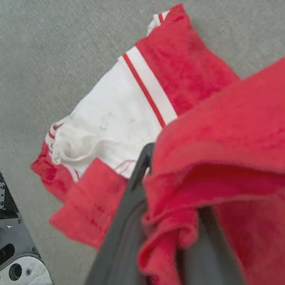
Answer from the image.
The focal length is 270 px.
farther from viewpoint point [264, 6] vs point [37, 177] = point [37, 177]
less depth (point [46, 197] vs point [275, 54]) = point [275, 54]
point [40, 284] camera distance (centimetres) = 47.1
